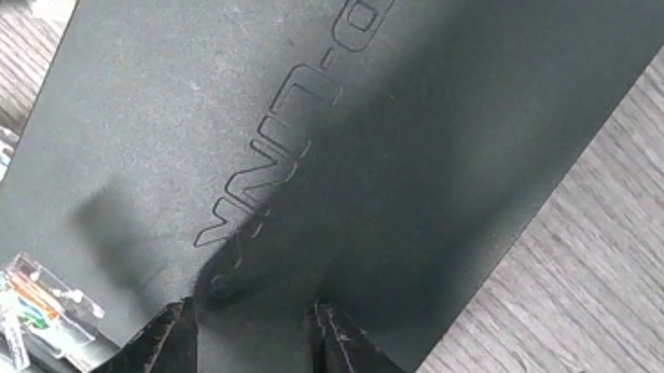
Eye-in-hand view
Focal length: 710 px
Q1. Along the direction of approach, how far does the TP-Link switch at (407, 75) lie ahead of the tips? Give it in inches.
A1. 1.0 inches

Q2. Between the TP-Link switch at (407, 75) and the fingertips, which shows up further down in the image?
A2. The fingertips

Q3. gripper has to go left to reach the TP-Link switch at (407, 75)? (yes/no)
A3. No

